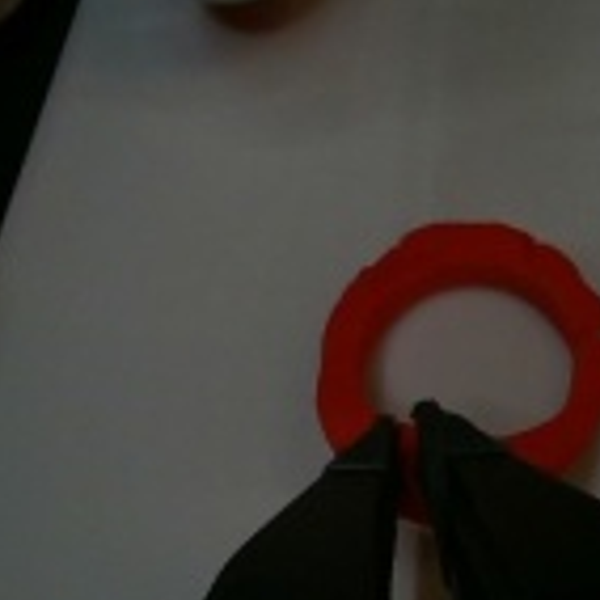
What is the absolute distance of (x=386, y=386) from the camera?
16.6 centimetres

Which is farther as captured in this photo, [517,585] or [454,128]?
[454,128]

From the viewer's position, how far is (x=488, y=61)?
205 mm

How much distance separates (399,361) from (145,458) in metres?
0.07

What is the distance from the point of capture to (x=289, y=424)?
16.8cm

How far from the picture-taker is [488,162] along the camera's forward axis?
0.19 metres

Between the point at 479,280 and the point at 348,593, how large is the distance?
10.4cm

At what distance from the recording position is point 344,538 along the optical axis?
90 mm

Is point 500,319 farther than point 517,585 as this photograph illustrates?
Yes

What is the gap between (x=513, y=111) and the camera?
0.642 feet

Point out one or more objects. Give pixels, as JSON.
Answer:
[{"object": "ring", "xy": [492, 331]}]

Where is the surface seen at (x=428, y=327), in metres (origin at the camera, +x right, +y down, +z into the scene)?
(0.034, 0.005, 0.170)

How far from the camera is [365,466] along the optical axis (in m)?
0.11

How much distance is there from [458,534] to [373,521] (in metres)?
0.02

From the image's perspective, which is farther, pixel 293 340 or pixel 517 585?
pixel 293 340

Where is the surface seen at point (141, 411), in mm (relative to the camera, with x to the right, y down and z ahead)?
(-40, 22, 178)

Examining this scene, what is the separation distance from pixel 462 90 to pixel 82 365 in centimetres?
12.6

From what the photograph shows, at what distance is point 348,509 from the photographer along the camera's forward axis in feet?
0.32
